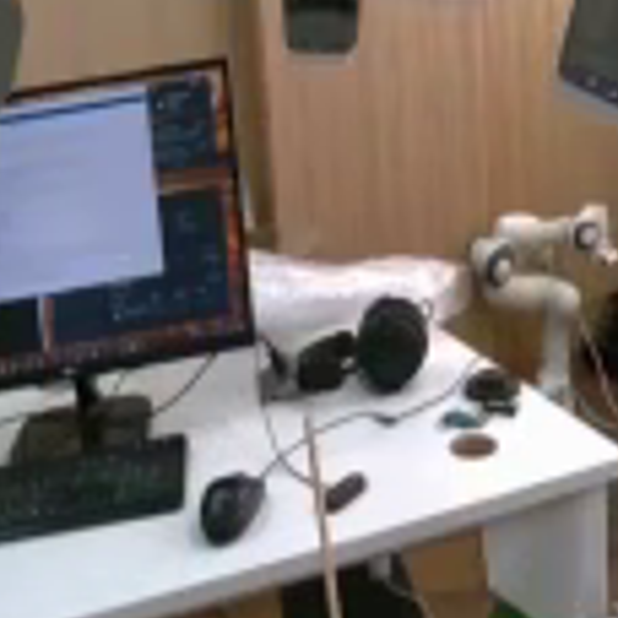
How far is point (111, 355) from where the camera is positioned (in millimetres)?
1059

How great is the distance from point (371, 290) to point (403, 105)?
5.296 ft

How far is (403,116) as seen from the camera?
2717 mm

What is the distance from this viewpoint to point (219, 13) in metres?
2.67

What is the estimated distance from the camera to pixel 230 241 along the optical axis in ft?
3.51

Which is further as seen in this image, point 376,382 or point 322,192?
point 322,192

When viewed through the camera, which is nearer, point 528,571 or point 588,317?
point 528,571

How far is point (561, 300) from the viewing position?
8.871 feet

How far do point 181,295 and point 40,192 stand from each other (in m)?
0.23

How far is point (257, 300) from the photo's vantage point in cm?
113.8

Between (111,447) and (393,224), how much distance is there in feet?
6.10

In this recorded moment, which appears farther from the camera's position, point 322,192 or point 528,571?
point 322,192

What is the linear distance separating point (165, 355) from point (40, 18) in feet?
5.96

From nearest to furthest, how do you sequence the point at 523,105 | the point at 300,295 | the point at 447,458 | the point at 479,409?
the point at 447,458
the point at 479,409
the point at 300,295
the point at 523,105

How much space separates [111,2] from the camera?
2569 mm

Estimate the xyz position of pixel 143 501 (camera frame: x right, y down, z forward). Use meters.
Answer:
(-0.197, 0.171, 0.885)

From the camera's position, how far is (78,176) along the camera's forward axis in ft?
3.40

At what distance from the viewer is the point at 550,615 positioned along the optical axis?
0.92 meters

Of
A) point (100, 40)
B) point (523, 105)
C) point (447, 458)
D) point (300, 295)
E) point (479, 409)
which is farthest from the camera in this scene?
point (523, 105)

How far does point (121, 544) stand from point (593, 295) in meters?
2.67

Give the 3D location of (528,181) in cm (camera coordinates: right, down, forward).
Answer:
(85.8, -37.9, 293.0)

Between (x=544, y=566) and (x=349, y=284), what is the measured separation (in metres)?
0.45

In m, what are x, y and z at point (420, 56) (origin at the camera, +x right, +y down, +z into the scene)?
(0.407, -0.701, 2.717)
